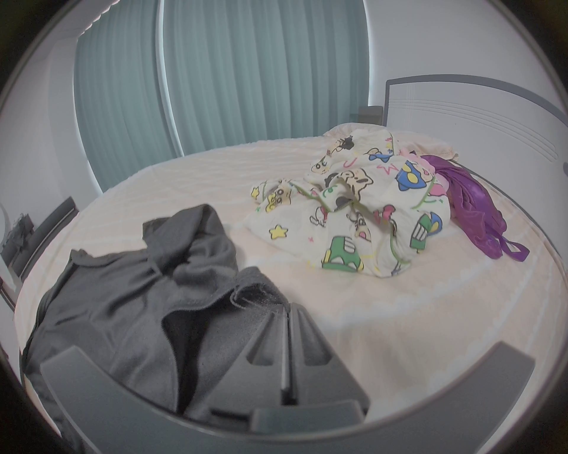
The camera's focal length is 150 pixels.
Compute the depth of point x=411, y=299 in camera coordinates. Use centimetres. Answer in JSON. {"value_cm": 11.2}
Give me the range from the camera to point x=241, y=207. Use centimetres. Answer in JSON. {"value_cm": 26.4}
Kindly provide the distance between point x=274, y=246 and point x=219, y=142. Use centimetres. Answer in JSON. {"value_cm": 144.9}
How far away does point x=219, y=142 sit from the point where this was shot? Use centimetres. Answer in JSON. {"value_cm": 123.8}
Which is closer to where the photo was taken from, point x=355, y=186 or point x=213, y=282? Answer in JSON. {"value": "point x=213, y=282"}
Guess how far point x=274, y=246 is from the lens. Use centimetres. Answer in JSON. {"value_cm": 18.1}
